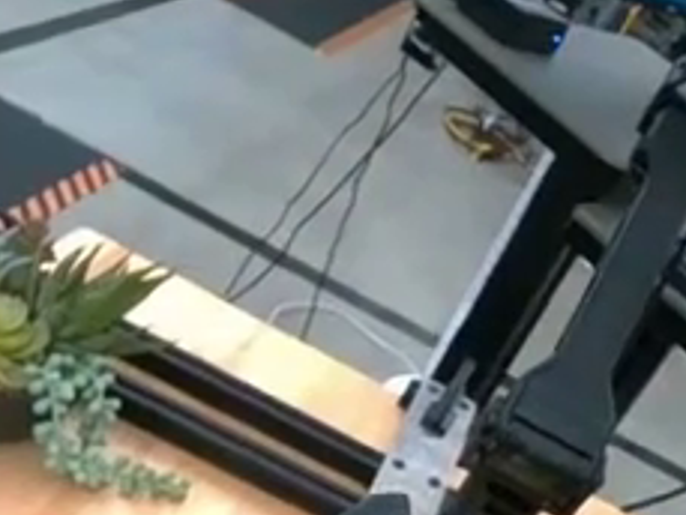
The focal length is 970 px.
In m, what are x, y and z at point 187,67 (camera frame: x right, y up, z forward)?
(-0.459, 0.582, 3.266)

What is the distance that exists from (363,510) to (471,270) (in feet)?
9.373

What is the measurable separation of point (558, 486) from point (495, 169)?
3094 millimetres

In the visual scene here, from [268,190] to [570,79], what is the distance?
1600 millimetres

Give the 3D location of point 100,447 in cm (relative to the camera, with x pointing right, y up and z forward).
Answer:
(-14.6, -11.9, 62.7)

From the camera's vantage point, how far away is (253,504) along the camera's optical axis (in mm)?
656

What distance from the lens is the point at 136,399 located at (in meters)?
0.677

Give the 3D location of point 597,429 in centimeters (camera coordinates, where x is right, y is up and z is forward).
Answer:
(16.8, -11.3, 62.0)

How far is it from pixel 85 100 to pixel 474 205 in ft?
4.039

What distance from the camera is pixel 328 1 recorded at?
4267 millimetres

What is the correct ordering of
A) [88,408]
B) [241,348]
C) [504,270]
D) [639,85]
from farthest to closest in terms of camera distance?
[639,85], [504,270], [241,348], [88,408]

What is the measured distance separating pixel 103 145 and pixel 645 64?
1551 millimetres

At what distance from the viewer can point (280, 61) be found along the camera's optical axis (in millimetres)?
3626

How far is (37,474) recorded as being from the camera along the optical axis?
61.6 cm

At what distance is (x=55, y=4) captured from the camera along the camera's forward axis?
324.0 cm

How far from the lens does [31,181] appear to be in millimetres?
2430

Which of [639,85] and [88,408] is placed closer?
[88,408]

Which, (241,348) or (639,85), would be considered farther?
(639,85)

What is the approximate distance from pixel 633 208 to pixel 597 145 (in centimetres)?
52.0

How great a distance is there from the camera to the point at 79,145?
2.638m

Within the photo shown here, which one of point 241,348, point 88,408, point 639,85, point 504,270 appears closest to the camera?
point 88,408

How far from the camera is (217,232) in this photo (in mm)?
2563

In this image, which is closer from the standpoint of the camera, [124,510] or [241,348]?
[124,510]
